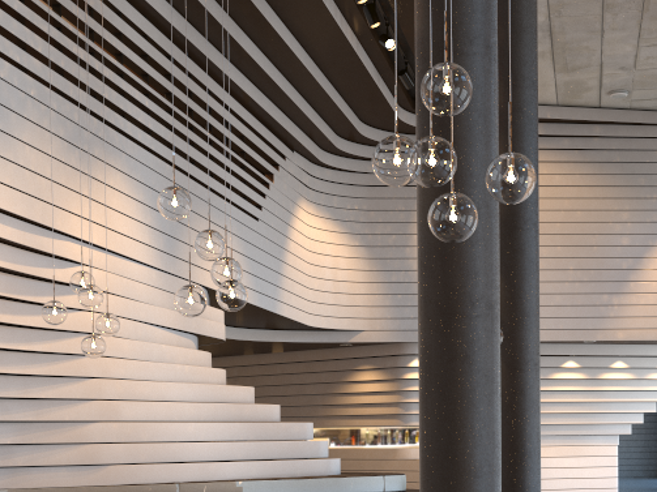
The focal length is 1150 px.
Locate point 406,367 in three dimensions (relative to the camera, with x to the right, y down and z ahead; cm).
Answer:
(122, 187, 1794)

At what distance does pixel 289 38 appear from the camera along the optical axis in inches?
526

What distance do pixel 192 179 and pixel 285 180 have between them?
3618mm

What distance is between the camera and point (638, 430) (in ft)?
109

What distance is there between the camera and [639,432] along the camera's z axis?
33.2 metres

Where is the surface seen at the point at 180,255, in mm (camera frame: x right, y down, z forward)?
(-1451, 107, 11643)

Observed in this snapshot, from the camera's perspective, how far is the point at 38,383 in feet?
30.2

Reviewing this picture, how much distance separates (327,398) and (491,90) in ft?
45.4

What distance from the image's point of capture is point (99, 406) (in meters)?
9.58

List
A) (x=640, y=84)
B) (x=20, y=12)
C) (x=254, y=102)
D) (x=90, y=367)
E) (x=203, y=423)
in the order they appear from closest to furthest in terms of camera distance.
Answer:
(x=20, y=12)
(x=90, y=367)
(x=203, y=423)
(x=254, y=102)
(x=640, y=84)

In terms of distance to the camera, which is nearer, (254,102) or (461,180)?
(461,180)

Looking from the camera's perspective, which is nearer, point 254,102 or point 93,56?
point 93,56

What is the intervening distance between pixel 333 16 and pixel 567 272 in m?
6.42

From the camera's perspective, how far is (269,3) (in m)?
12.6

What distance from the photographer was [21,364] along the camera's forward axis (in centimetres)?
905

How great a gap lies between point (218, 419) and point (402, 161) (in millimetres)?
7101

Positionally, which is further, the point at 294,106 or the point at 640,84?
the point at 640,84

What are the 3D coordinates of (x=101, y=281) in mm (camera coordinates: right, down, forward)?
(-1878, 305, 9769)

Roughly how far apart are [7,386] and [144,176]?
265 centimetres

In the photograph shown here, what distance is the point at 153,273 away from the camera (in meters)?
10.9

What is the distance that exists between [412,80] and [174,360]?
19.6ft

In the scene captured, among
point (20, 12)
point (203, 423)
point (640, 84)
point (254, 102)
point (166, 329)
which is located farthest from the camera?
point (640, 84)

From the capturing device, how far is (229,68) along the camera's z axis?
1322 cm
